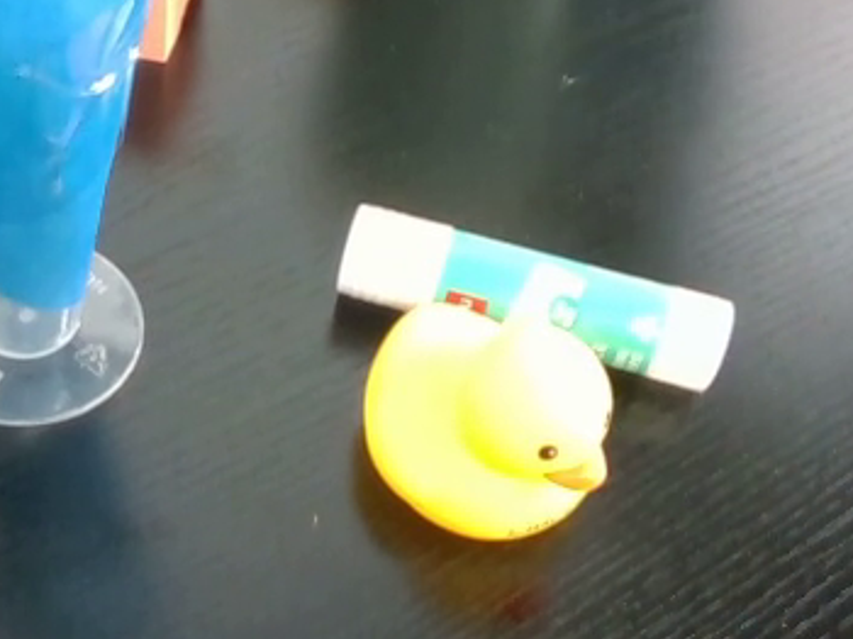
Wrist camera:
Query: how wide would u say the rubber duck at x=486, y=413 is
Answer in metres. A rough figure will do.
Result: 0.05 m
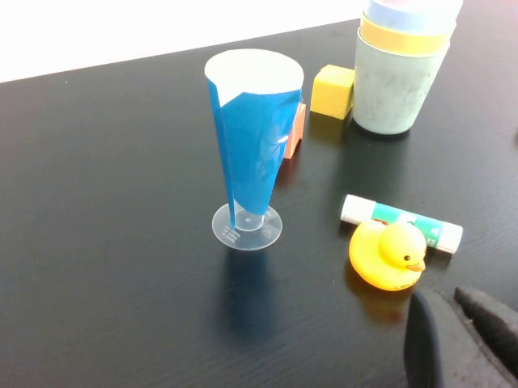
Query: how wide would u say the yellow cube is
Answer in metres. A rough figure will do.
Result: 0.04 m
